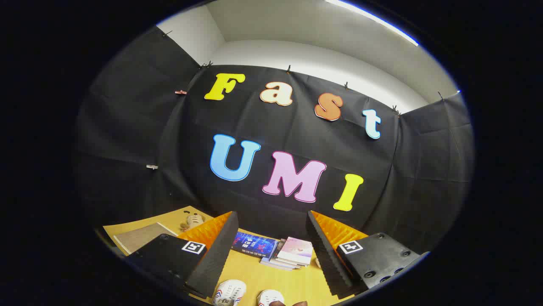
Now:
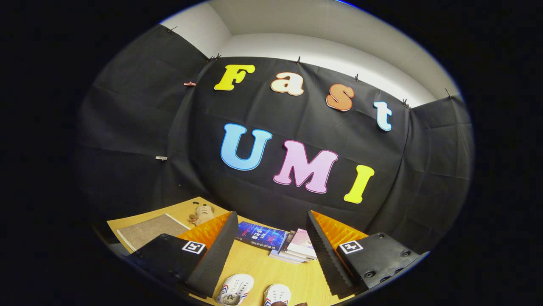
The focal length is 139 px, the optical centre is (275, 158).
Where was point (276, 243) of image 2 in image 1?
[267, 251]
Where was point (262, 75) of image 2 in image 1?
[252, 85]
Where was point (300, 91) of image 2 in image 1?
[289, 101]
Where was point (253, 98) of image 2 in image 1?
[242, 109]
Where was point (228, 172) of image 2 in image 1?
[217, 183]
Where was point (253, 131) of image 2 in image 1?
[242, 143]
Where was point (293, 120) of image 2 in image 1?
[282, 131]
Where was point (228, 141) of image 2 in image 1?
[217, 152]
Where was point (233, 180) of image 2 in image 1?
[222, 190]
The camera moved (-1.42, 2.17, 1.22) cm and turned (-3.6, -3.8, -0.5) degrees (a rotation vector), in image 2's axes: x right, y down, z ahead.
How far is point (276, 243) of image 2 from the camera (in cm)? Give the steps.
Match in image 1: (267, 251)
Lens distortion: too large to triangulate
Depth: about 53.1 cm
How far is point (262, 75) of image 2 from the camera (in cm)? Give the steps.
Match in image 1: (252, 85)
Lens distortion: too large to triangulate
Depth: about 95.5 cm
